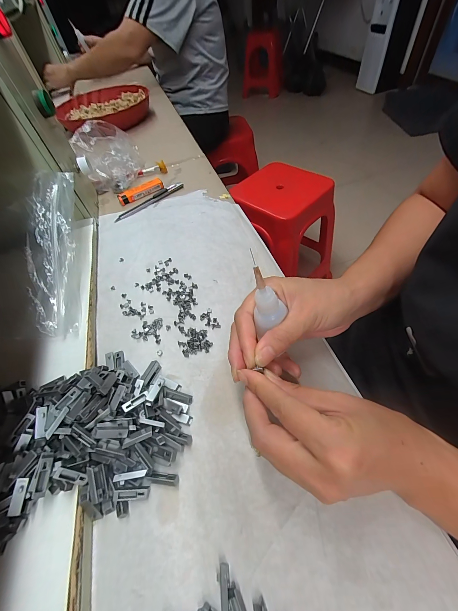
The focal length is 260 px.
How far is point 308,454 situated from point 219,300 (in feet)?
0.608

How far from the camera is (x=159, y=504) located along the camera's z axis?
190 millimetres

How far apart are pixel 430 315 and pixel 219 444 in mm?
192

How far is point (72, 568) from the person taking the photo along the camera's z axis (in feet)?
0.530

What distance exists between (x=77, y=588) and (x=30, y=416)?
118mm

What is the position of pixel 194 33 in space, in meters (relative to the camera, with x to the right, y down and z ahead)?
(-0.109, -0.863, 0.813)

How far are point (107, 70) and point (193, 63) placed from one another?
28.3cm

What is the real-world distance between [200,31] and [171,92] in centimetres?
19.5

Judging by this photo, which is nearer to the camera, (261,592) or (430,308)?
(261,592)

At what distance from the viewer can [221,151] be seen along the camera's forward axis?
1140 mm

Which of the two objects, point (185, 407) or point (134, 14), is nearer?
point (185, 407)

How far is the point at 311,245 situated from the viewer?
1156 mm

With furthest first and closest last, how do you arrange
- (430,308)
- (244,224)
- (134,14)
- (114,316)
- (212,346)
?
(134,14) → (244,224) → (114,316) → (212,346) → (430,308)

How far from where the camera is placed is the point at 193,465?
20.3cm

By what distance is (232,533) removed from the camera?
0.574 ft

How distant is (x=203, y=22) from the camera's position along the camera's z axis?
2.645 ft

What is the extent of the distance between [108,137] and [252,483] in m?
0.588

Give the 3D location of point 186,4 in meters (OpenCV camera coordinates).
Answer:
(-0.120, -0.851, 0.723)

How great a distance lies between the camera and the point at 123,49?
74.5 centimetres

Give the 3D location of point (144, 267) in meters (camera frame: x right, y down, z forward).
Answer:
(-0.113, -0.051, 0.342)

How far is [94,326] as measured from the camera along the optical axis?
0.279 metres

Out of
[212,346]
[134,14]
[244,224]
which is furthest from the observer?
[134,14]

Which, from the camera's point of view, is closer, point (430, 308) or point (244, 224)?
point (430, 308)
